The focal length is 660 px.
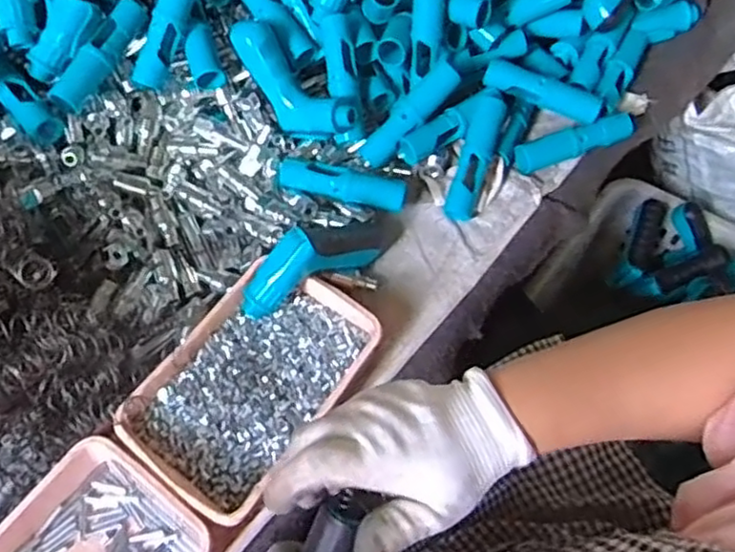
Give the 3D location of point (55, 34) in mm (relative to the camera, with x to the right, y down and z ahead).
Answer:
(-284, -220, 603)

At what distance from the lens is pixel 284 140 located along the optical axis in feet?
2.143

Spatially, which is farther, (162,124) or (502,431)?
(162,124)

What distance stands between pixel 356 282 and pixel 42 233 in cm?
29.2

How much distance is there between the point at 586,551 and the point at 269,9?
0.554 meters

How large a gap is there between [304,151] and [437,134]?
0.440ft

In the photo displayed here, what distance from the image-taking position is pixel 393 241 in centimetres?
64.5

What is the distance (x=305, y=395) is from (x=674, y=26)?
1.955 ft

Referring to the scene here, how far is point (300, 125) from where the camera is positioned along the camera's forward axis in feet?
2.113

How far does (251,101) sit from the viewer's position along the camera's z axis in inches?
25.82

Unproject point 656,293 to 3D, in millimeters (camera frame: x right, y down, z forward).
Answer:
(412, 25, 943)

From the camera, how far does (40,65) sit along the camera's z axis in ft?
1.984

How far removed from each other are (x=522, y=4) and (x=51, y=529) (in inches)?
27.22

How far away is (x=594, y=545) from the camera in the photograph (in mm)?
367

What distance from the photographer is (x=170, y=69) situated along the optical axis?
2.093 ft

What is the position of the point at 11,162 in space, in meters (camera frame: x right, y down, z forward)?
(-0.329, -0.105, 0.611)

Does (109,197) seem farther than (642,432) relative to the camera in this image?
Yes

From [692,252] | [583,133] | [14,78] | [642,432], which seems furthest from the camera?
[692,252]

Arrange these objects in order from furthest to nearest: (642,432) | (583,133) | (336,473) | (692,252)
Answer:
(692,252) → (583,133) → (642,432) → (336,473)

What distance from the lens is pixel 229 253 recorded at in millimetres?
626

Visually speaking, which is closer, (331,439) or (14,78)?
(331,439)

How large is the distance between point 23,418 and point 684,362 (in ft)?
1.582

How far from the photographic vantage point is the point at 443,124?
65.8 cm
